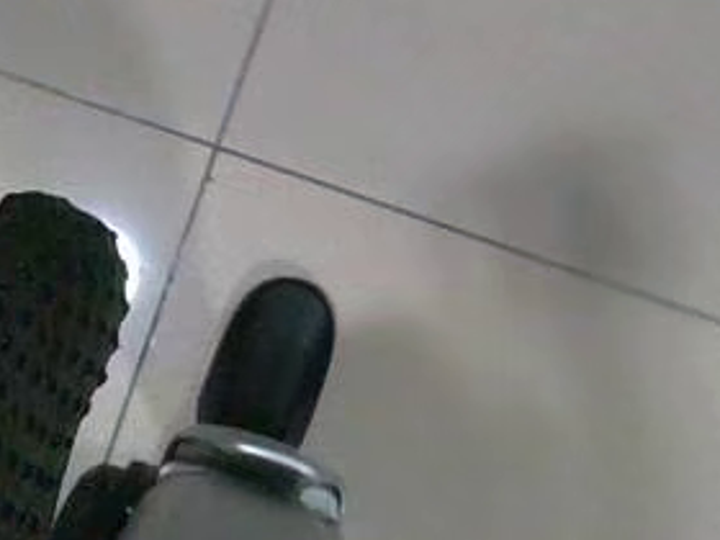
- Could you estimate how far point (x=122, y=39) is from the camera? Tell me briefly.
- Depth: 607 mm.
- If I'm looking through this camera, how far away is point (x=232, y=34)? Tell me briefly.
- About 610 mm from the camera.
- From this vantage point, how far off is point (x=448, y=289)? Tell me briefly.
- Close to 627 mm.
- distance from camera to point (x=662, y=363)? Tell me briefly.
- Approximately 639 mm.
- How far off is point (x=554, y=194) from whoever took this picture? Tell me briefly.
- Approximately 629 mm.
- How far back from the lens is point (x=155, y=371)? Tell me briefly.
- Roughly 619 mm from the viewpoint.
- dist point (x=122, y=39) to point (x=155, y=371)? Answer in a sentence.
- It's about 195 mm.
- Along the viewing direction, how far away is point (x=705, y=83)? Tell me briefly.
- Roughly 629 mm.
